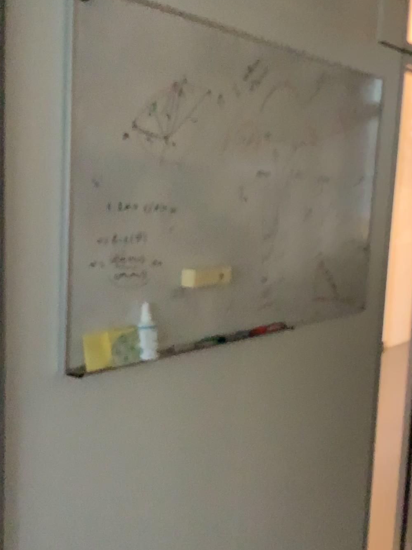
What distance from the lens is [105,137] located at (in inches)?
50.5

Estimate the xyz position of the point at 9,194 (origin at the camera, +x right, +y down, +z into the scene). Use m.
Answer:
(-0.35, -0.14, 1.15)

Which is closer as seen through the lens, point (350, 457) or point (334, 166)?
point (334, 166)

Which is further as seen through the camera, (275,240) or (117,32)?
(275,240)

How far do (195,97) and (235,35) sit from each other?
213mm

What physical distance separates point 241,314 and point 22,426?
653 mm

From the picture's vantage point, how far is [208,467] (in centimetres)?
169

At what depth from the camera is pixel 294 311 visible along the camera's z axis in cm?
186

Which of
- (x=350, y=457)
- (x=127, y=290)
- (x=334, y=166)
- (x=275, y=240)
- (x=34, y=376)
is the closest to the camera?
(x=34, y=376)

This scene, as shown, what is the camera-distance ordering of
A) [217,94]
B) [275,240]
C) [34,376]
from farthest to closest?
[275,240], [217,94], [34,376]

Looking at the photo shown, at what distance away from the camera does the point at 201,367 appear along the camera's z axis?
1624 millimetres

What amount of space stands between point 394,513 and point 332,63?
1.89 metres

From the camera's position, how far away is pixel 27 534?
4.25 ft

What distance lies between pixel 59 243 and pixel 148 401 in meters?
0.46

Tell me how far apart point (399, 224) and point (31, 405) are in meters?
2.61

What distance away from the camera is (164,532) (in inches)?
63.0

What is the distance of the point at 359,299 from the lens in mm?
2155

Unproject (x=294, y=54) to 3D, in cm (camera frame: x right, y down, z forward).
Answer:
(24, -59, 172)

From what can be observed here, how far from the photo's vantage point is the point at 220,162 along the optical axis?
5.07 ft

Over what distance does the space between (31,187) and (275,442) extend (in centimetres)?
110

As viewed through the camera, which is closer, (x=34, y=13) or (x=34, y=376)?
(x=34, y=13)

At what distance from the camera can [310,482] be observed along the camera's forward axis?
2091mm

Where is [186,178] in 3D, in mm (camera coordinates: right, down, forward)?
(-45, -220, 1470)
